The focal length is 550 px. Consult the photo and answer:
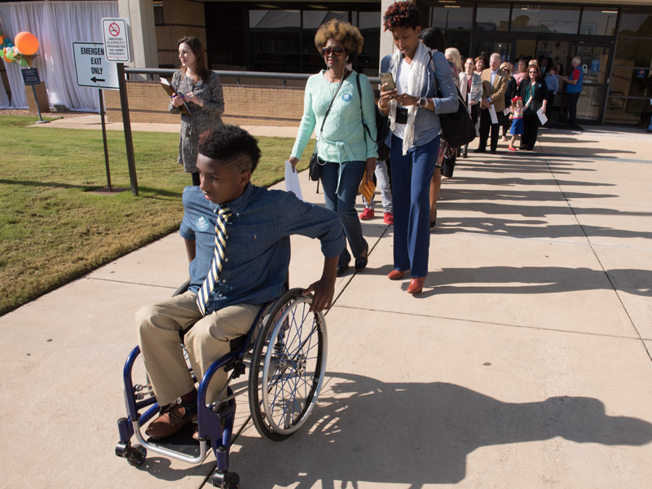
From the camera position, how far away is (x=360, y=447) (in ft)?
8.39

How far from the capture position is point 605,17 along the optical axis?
1535 cm

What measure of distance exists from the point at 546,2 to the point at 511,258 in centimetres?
1277

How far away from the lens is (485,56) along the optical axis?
15.7 meters

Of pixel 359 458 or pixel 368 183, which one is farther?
pixel 368 183

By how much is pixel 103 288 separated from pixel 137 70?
9.93m

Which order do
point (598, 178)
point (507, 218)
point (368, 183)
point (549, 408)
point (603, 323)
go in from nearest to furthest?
point (549, 408) → point (603, 323) → point (368, 183) → point (507, 218) → point (598, 178)

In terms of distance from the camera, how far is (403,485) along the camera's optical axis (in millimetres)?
2332

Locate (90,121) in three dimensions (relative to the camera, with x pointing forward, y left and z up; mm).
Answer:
(15039, 6466, 3361)

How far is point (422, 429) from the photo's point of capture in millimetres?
2691

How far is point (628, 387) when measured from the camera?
3.02 meters

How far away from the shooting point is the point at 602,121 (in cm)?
1605

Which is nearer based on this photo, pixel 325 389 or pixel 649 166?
pixel 325 389

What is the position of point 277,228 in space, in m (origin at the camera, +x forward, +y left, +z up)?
(2.46, 0.22, 0.07)

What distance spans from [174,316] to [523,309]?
2671 millimetres

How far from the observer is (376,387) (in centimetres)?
302

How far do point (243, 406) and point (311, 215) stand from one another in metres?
1.09

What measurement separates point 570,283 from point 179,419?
3361mm

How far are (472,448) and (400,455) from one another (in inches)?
13.6

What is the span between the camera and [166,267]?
4.65 meters

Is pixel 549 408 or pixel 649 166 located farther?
pixel 649 166

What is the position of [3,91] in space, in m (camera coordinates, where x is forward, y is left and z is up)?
(19.41, 11.40, 5.40)

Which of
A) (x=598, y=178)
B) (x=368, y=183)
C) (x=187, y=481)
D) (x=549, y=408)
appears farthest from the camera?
(x=598, y=178)
